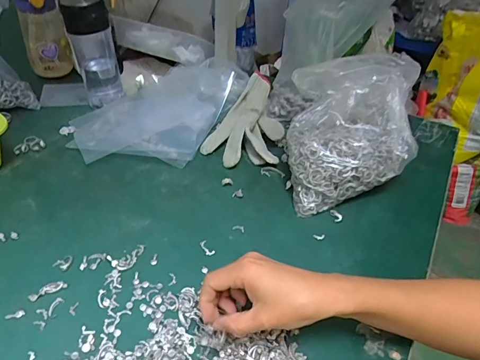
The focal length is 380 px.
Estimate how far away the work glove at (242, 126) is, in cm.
62.2
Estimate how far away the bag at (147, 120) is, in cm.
64.2
